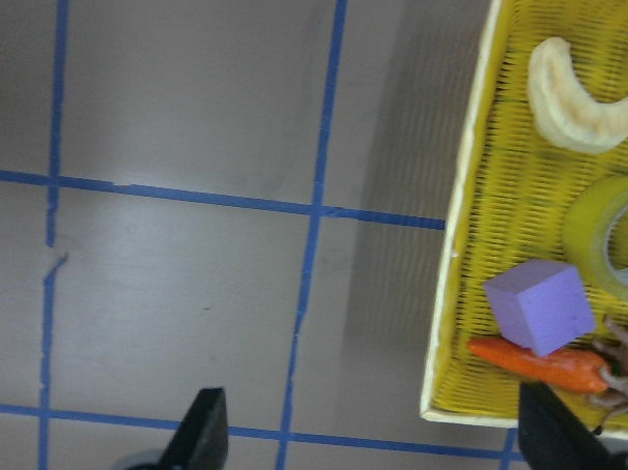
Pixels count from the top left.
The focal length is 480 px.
### right or left: the tape position relative to gripper in the photo?
A. left
B. right
B. right

### gripper right or left of the basket @ (516, 185)?
A. right
B. left
B. left

### Should the gripper go up or down in the frame to retreat from the tape?
A. down
B. up
A. down

### do the fingertips overshoot the basket @ (516, 185) when the gripper goes 20 cm forward?
A. Yes
B. No
B. No

